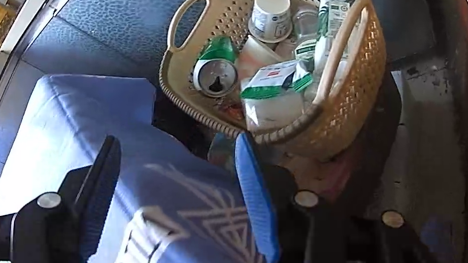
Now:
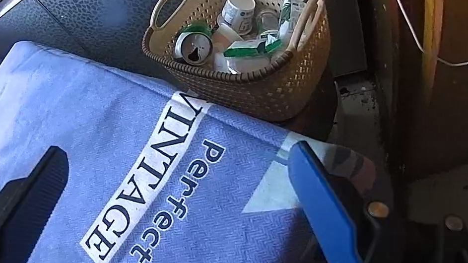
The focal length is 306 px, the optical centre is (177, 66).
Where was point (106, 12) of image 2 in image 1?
[135, 22]
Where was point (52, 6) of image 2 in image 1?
[80, 23]
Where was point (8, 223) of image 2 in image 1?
on the gripper
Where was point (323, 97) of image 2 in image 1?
[382, 109]
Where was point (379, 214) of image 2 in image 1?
on the gripper
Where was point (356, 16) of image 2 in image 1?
out of view
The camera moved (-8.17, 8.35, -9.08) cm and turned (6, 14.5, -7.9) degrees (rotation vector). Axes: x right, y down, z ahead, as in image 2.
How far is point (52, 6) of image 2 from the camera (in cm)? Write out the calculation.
In image 1: (80, 23)
Lens distortion: too large to triangulate
Depth: about 76.8 cm
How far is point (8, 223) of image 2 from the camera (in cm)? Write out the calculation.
In image 1: it moves with the camera, so can't triangulate
Depth: about 7.1 cm
